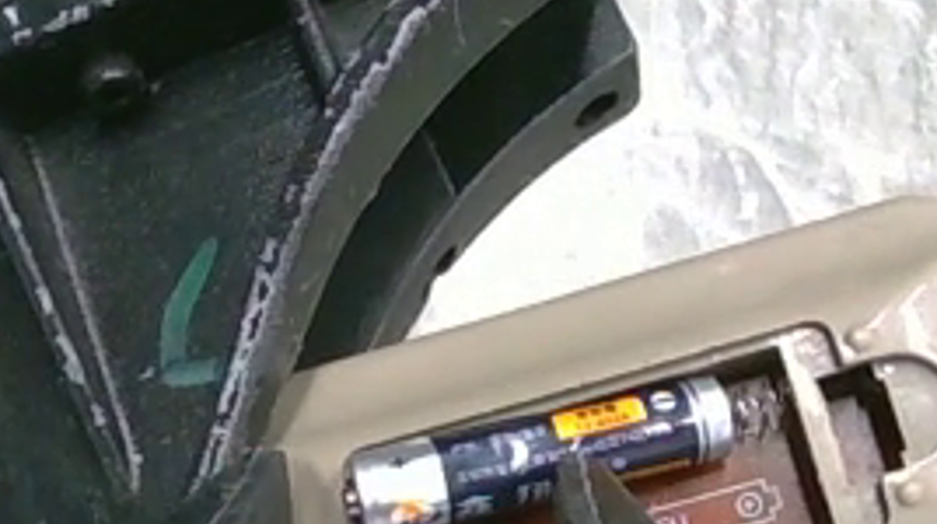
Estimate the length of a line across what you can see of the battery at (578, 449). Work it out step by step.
Real size: about 4.4 cm
Edges: (343, 502), (732, 415)
Apparent size = sqrt((732 - 343)^2 + (502 - 415)^2) = 399 px
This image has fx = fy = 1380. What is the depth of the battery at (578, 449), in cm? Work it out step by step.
Distance from the camera = focal length * real size / apparent size = 1380 * 4.4 / 399 = 15.2 cm
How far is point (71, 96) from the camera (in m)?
0.15
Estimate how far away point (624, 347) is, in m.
0.16
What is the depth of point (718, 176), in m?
0.42
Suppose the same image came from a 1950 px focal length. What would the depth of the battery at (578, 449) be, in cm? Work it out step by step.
Distance from the camera = focal length * real size / apparent size = 1950 * 4.4 / 399 = 21.5 cm
